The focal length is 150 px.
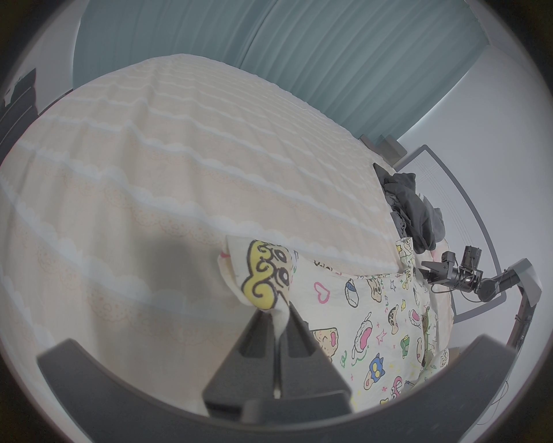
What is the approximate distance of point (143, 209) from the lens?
0.102 metres

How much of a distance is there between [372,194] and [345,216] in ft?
0.818

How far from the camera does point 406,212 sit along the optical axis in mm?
455

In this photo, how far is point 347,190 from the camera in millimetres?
321

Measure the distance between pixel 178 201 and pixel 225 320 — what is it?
11.0cm

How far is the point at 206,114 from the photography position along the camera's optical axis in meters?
0.217

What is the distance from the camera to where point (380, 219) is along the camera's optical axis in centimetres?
34.4

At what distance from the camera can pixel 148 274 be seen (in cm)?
8.4

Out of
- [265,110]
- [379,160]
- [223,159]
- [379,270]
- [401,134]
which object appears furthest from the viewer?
[401,134]

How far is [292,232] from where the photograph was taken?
0.571 feet

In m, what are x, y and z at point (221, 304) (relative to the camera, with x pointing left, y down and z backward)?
(0.040, 0.061, -0.099)

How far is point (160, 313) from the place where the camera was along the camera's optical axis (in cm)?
7.6

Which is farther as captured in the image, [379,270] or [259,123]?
[259,123]

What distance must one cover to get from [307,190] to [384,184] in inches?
21.13

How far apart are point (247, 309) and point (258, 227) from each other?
3.13 inches

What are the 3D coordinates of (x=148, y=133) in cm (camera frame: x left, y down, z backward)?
(16.5, -11.3, -13.8)

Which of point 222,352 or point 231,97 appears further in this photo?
point 231,97

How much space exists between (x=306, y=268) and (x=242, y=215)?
0.276ft

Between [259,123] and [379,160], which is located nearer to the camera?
[259,123]

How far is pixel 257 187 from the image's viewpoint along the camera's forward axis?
184 mm

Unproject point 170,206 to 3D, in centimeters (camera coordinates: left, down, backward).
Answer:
(9.4, -1.4, -11.8)

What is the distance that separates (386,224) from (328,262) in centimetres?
30.1

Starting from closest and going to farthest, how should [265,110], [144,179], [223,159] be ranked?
[144,179], [223,159], [265,110]
